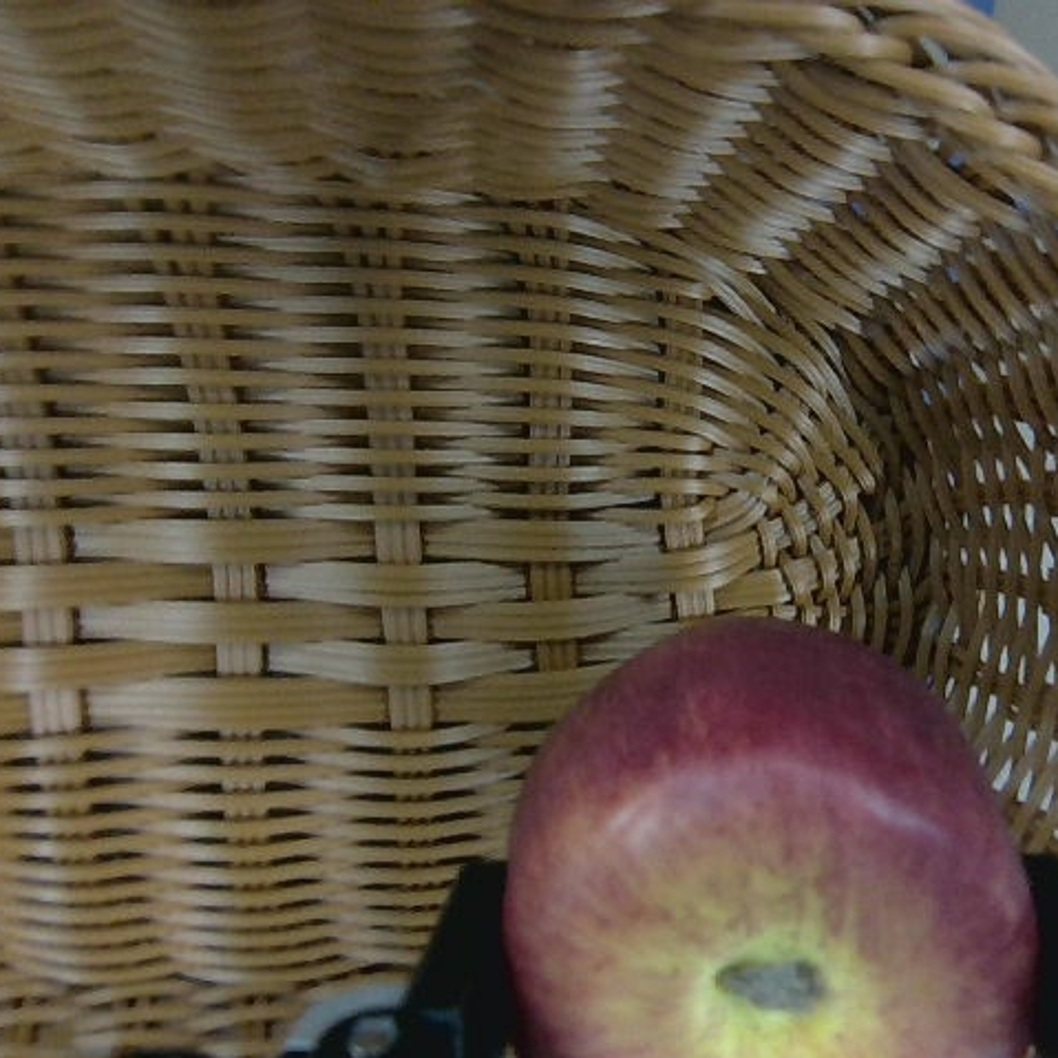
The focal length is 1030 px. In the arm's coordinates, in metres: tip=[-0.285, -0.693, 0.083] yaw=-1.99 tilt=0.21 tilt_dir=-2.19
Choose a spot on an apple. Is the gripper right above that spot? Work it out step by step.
Apple: at (767, 866)
Where the gripper would land: (756, 900)
Error right in the picture ≈ -0.010 m
Error up in the picture ≈ 0.025 m
Picture right, in the arm's axes = (cos(yaw), sin(yaw)) = (cos(-1.99), sin(-1.99)) = (-0.407, -0.913)
Picture up, in the arm's axes = (-sin(yaw), cos(yaw)) = (0.913, -0.407)
Move = error right · picture right + error up · picture up = -0.010 · (-0.407, -0.913) + 0.025 · (0.913, -0.407) = (0.027, -0.001) m
Goal = tip + move = (-0.285, -0.693) + (0.027, -0.001) = (-0.258, -0.694) m
Length of the move = √(0.027² + (-0.001)²) = 0.027 m
Lined up (within 0.02 m)? 0.027 ≥ 0.02, so no
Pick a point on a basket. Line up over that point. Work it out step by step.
Basket: at (438, 352)
Where the gripper would land: (756, 900)
Error right in the picture ≈ -0.045 m
Error up in the picture ≈ 0.086 m
Picture right, in the arm's axes = (cos(yaw), sin(yaw)) = (cos(-1.99), sin(-1.99)) = (-0.407, -0.913)
Picture up, in the arm's axes = (-sin(yaw), cos(yaw)) = (0.913, -0.407)
Move = error right · picture right + error up · picture up = -0.045 · (-0.407, -0.913) + 0.086 · (0.913, -0.407) = (0.097, 0.006) m
Goal = tip + move = (-0.285, -0.693) + (0.097, 0.006) = (-0.188, -0.687) m
Length of the move = √(0.097² + 0.006²) = 0.097 m
Lined up to begin with (within 0.02 m)? 0.097 ≥ 0.02, so no
